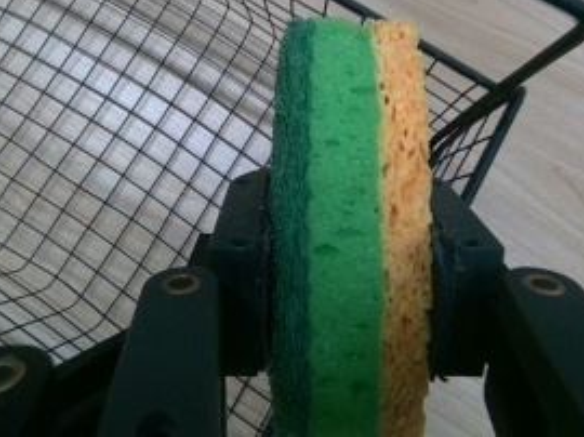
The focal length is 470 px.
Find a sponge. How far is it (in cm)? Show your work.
Pixel: (349, 159)
Edges: (273, 227), (427, 227)
Apparent size = 427 − 273 = 154 px
Actual size ≈ 2.5 cm
Distance from the camera = focal length × actual size / apparent size = 470 × 2.5 / 154 = 7.6 cm
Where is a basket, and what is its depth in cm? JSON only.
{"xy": [48, 143], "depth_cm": 20.6}
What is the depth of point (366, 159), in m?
0.075
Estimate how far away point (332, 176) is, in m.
0.074
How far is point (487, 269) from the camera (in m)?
0.073
